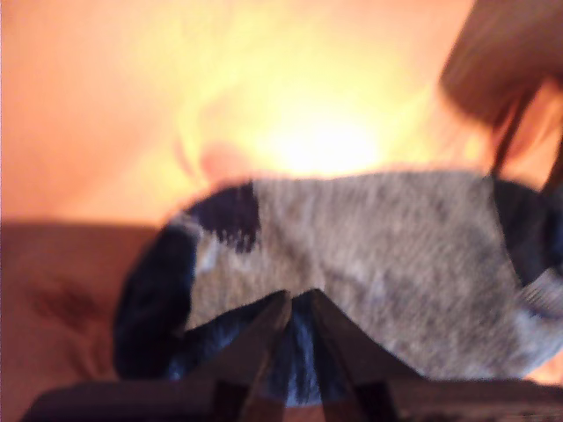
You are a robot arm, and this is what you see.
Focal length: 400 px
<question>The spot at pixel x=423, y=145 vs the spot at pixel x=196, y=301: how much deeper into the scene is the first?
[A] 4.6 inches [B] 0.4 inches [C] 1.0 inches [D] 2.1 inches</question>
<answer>C</answer>
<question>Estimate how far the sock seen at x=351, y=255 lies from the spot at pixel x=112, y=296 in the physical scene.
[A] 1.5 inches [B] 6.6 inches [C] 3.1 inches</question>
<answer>C</answer>
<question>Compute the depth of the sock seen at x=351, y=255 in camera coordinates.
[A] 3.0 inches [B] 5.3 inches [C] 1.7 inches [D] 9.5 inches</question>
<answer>B</answer>
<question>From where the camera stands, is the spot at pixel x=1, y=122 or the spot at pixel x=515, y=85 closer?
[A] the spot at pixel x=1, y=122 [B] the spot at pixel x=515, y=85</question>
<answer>A</answer>
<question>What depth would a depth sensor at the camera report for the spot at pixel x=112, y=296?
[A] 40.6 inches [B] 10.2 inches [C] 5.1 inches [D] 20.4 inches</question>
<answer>C</answer>
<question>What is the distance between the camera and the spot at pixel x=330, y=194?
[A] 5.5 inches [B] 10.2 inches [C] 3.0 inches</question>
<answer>A</answer>
